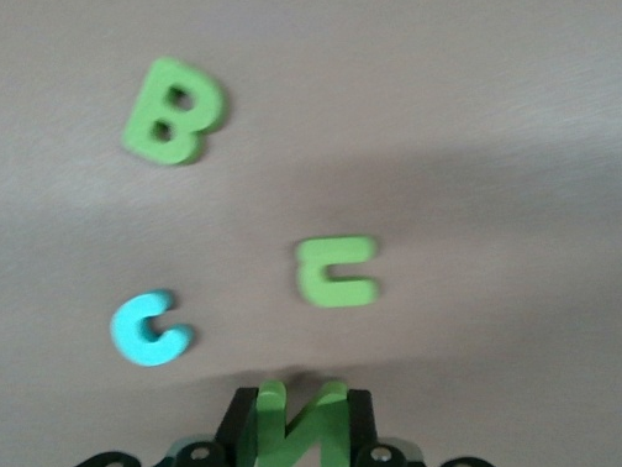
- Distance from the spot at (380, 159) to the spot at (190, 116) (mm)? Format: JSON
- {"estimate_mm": 63}
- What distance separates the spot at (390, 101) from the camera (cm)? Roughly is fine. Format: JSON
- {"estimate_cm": 16}
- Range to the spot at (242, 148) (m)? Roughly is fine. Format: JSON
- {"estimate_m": 0.16}
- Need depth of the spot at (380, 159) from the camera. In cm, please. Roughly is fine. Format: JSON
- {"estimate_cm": 16}
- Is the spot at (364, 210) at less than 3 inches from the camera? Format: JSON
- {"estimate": false}
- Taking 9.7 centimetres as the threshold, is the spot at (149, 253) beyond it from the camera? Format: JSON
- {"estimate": true}
